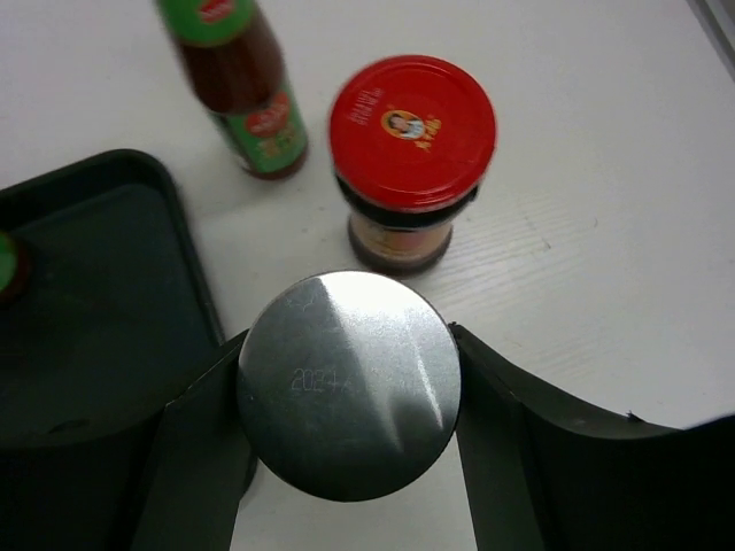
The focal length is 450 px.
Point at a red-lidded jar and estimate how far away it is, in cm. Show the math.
Pixel: (411, 123)
Endpoints: (336, 176), (493, 150)
Apparent size = √((493 - 336)² + (176 - 150)²) = 159 px
Real size ≈ 6.1 cm
Distance from the camera = focal length × real size / apparent size = 450 × 6.1 / 159 = 17.3 cm
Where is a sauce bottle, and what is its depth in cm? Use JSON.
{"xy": [227, 51], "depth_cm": 19.9}
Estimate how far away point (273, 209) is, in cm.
31.1
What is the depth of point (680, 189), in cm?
30.9
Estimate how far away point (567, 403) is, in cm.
8.2
